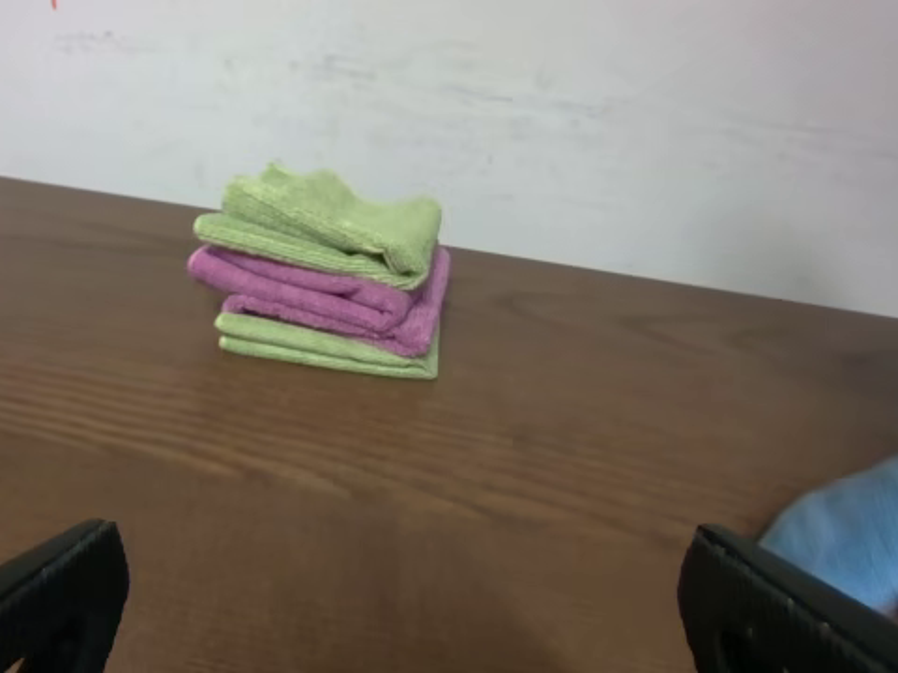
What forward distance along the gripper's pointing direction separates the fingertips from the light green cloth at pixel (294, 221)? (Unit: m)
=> 0.312 m
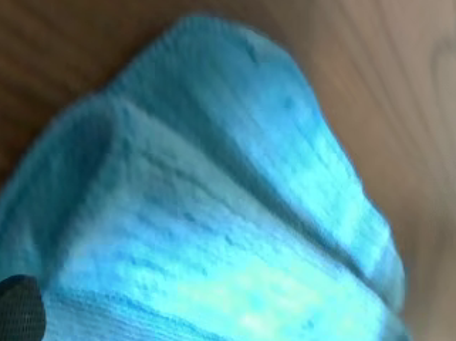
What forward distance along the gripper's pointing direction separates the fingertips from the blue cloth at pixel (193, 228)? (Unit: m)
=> 0.051 m
